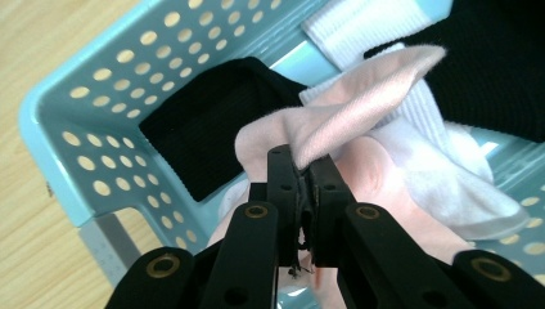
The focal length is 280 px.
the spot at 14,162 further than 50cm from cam no
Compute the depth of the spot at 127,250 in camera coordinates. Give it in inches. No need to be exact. The depth is 5in.
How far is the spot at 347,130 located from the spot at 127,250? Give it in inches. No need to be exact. The distance is about 4in.
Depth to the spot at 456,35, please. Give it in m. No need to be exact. The depth is 0.17m.
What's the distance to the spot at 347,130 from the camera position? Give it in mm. I'd say 101mm.
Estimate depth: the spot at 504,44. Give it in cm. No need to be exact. About 17cm from the camera.
